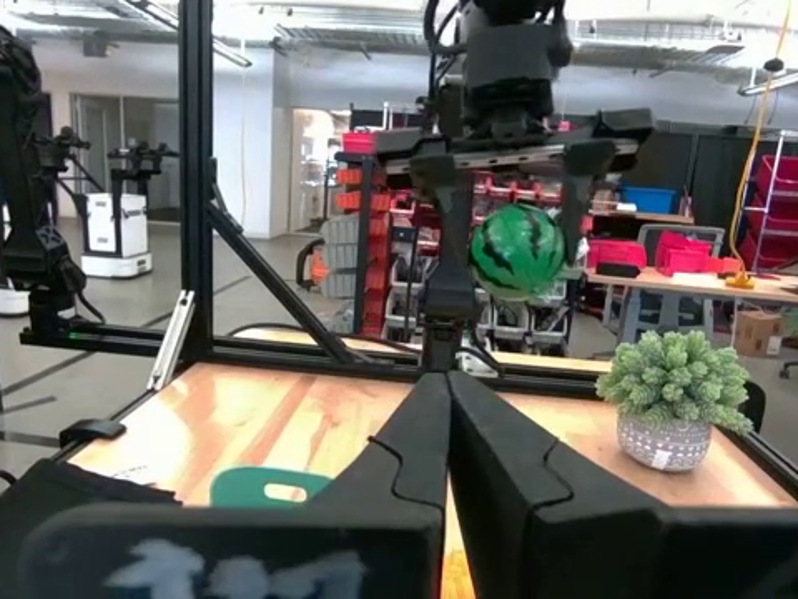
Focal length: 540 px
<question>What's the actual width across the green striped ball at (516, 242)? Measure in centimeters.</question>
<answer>That'd be about 5.7cm.</answer>
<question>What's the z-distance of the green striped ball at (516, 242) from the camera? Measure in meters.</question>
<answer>0.322m from the camera.</answer>
